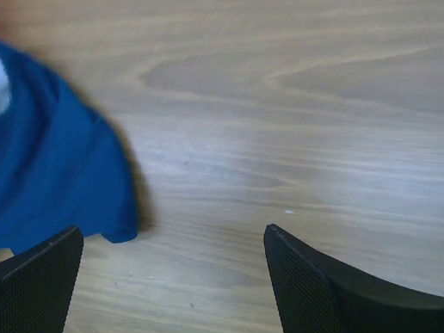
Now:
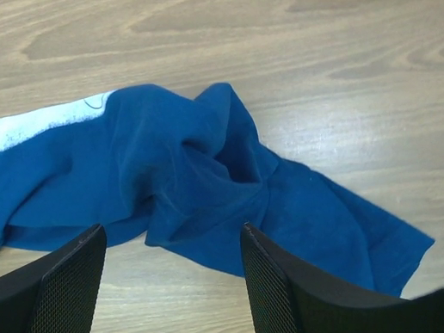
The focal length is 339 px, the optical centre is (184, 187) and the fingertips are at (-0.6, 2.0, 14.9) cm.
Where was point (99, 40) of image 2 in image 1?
[234, 84]
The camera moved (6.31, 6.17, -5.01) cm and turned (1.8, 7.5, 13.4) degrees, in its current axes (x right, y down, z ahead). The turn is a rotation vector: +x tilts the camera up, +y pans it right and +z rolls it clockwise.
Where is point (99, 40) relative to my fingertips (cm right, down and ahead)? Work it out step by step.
In image 1: (234, 84)
Lens distortion: small
With the camera's turn undone = (234, 84) rotated by (-1.8, -7.5, -13.4) degrees = (166, 93)
Disparity in x = 166 − 99 = 67 px
Pixels from centre = 166 − 184 = -18 px
Depth = (focal length × move right − pixels from centre × move ahead) / disparity = (339 × 6.31 − (-18) × (-5.01)) / 67 = (2139.09 − 90.18) / 67 = 2048.91 / 67 = 30.6 cm
Right of the camera ≈ -7.8 cm
Down from the camera ≈ -13.5 cm
Offset = (right, down, depth) − fingertips = (-7.8, -13.5, 30.6) − (-0.6, 2.0, 14.9) = (-7.2, -15.5, 15.7) cm
Between the fingers? no
